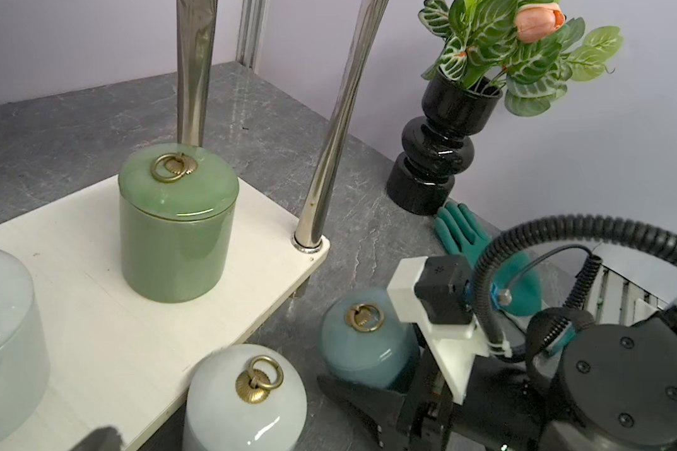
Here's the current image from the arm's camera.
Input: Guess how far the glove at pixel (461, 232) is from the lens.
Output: approx. 58 cm
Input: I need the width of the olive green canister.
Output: approx. 7 cm
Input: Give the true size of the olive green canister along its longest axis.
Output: approx. 11 cm
